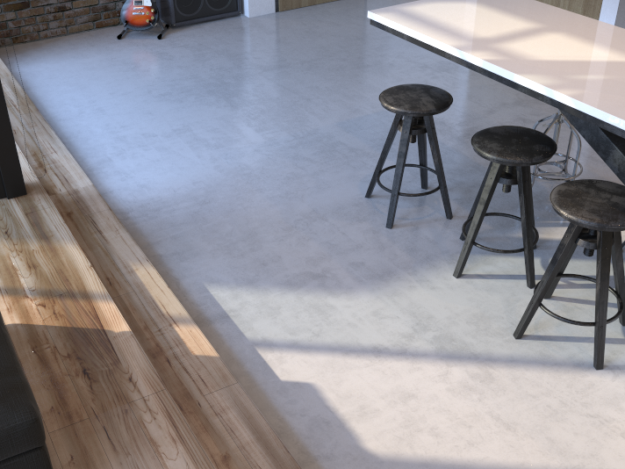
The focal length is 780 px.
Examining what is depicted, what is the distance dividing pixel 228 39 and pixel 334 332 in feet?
12.8

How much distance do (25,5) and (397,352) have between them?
16.0 ft

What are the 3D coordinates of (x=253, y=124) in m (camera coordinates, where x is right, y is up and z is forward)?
(-0.39, 0.72, 5.10)

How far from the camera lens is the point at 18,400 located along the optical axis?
219 centimetres

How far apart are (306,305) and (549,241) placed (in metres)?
1.29

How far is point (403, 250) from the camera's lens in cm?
383

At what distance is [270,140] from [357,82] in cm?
113

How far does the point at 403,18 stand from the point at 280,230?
4.06ft

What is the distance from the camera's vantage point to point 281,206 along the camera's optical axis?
13.8 feet

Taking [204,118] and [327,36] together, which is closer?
[204,118]

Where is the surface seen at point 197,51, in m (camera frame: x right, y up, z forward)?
(-0.94, 1.49, 6.32)

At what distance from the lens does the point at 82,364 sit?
283 cm

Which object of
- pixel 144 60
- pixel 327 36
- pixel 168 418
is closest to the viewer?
pixel 168 418

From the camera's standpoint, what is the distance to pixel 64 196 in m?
4.10

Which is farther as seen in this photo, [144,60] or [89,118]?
[144,60]

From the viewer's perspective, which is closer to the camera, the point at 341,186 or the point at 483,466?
the point at 483,466

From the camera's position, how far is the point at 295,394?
118 inches

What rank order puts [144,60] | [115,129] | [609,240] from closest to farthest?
[609,240], [115,129], [144,60]

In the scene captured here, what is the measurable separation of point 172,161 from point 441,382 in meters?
2.33

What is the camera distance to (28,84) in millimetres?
5751

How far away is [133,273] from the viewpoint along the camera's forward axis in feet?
11.5

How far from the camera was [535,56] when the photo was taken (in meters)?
3.48

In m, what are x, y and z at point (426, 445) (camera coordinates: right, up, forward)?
(0.40, -0.75, 2.78)
